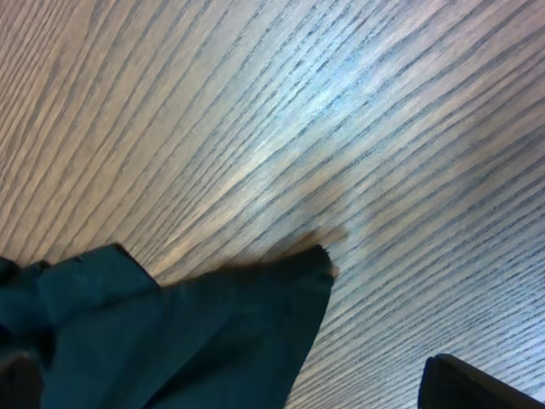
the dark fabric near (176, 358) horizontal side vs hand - left
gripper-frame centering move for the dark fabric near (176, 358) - left by 31 mm and down by 91 mm
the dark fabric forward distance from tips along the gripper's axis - 104 mm
